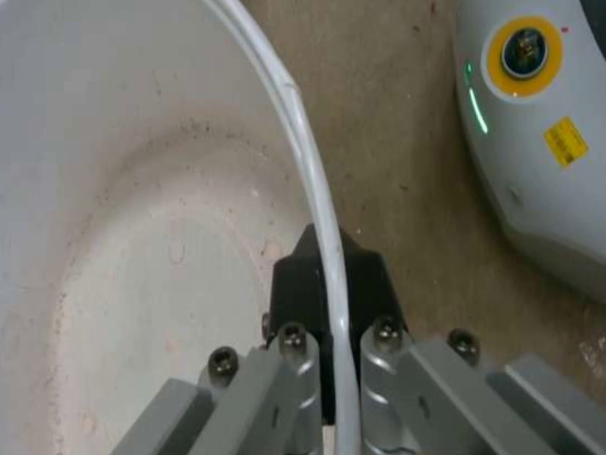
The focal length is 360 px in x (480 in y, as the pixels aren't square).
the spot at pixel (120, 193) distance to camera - 22.1 cm
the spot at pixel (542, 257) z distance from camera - 57.9 cm
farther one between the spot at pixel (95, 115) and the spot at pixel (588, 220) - the spot at pixel (588, 220)
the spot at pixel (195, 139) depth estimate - 20.2 cm
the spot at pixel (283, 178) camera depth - 18.3 cm
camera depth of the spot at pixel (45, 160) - 20.6 cm
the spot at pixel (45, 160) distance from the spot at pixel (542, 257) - 65.5 cm
